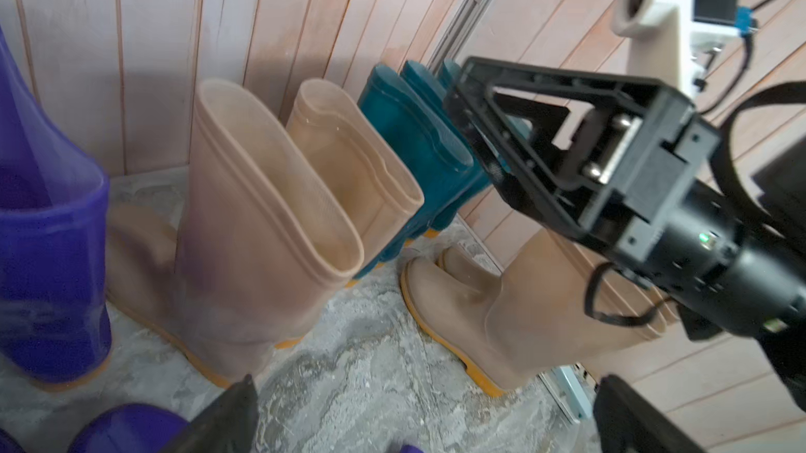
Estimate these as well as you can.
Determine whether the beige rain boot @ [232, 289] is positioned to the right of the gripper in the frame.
nope
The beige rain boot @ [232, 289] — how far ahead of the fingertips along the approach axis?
Something like 5.7 in.
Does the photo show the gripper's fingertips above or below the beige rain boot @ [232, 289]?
The gripper's fingertips appear below the beige rain boot @ [232, 289] in the photo.
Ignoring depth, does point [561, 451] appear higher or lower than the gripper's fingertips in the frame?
In the frame, point [561, 451] appears lower than the gripper's fingertips.
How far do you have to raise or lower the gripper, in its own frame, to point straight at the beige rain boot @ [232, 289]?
The gripper should go 3.7 in down.
